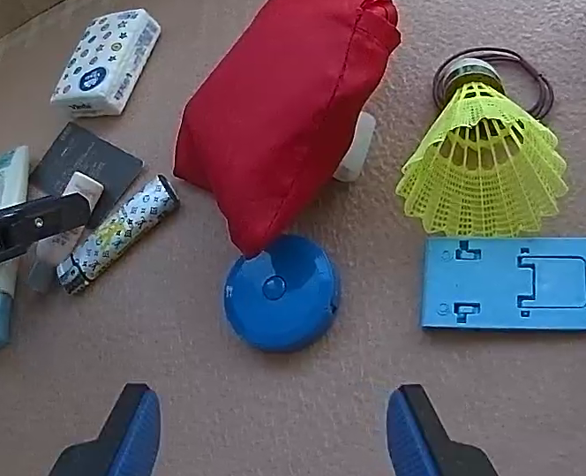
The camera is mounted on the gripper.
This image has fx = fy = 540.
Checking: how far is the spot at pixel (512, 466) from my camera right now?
The depth is 17.5 centimeters.

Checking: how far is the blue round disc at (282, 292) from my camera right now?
The depth is 22.8 centimeters.

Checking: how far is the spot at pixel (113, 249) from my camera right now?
The depth is 28.3 centimeters.

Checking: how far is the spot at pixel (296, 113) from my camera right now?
The depth is 21.0 centimeters.

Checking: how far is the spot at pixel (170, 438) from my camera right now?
The depth is 23.5 centimeters.

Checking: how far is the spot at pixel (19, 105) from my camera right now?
The depth is 41.5 centimeters.

